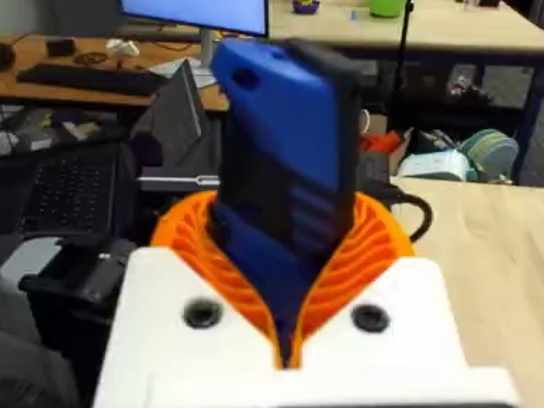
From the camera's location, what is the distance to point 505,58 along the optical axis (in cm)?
211.7

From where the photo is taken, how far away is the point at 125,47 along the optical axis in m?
1.703

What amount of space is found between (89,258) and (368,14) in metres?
2.332

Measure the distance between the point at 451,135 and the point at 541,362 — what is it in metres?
1.947

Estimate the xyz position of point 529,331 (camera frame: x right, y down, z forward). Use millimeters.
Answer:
(306, 151, 620)

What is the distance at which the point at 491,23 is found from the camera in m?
2.406

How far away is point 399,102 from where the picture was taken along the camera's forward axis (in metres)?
2.439

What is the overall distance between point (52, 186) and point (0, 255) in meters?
0.476

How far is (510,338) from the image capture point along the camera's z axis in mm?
610

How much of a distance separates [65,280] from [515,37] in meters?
2.325

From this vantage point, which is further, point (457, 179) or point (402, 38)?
point (402, 38)

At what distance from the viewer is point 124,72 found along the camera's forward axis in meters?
1.515

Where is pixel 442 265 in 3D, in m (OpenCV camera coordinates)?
(0.237, 0.085, 0.722)

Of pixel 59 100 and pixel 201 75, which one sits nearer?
pixel 59 100

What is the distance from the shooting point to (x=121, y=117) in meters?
1.367

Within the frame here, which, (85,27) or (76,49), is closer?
(76,49)

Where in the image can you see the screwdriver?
(284,159)

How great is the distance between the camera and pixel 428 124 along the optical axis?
240.3 centimetres
